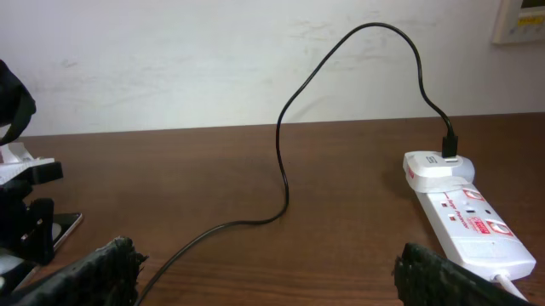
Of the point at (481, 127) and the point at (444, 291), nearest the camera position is the point at (444, 291).
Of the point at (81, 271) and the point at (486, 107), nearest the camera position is the point at (81, 271).
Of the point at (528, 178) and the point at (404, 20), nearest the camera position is the point at (528, 178).
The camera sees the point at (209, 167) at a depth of 0.49 m.
